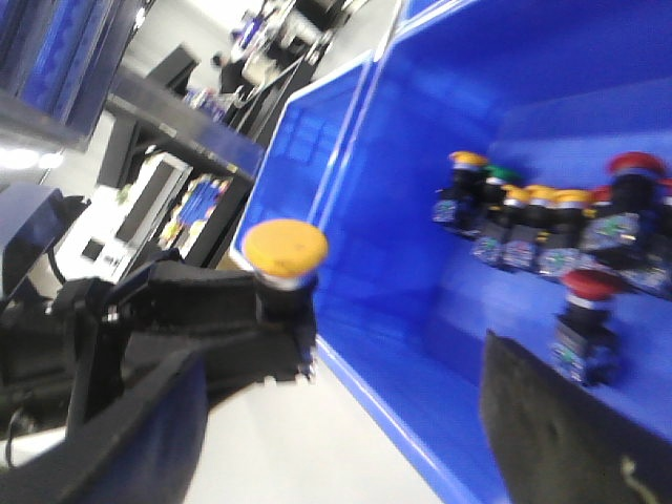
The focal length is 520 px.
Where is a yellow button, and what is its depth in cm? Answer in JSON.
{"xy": [284, 247], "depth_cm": 22.6}
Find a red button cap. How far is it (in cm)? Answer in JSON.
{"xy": [591, 284], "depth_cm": 34.2}
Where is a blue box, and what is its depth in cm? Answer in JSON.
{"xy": [549, 86], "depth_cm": 50.1}
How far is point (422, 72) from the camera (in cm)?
55.2
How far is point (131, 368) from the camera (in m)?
0.22
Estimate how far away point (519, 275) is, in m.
0.49
